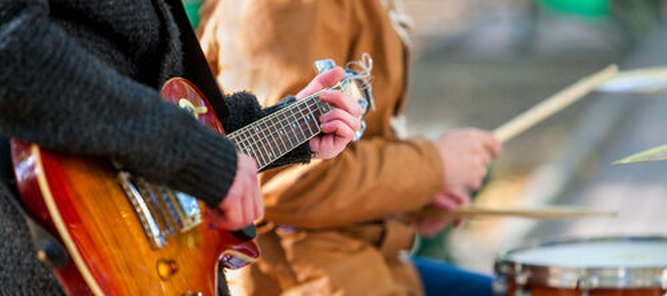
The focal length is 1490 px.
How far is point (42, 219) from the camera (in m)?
1.33
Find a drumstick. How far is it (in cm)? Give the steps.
Pixel: (514, 211)
Opposite edges: (412, 214), (615, 214)
Apparent span = 615 − 412 = 203 px
Physical span ≈ 31.0 cm
Distance = focal length × physical span ÷ apparent span = 1490 × 31.0 ÷ 203 = 227.5 cm
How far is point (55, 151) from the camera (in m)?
1.33
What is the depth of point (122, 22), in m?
1.40
